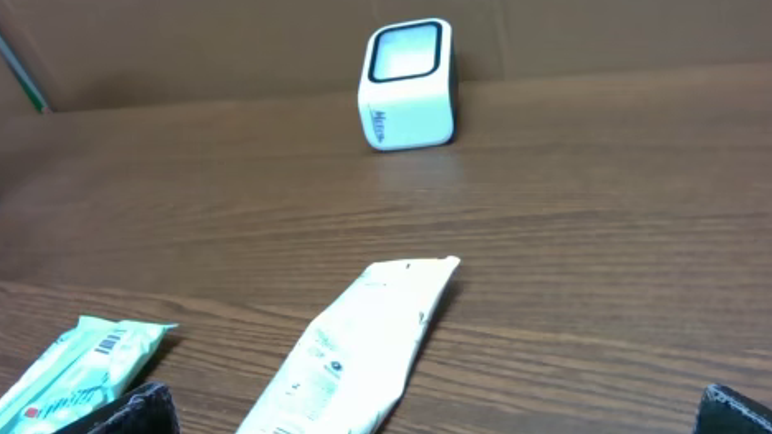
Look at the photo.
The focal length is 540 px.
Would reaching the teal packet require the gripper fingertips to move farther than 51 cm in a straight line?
no
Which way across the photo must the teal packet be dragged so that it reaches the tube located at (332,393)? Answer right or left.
right
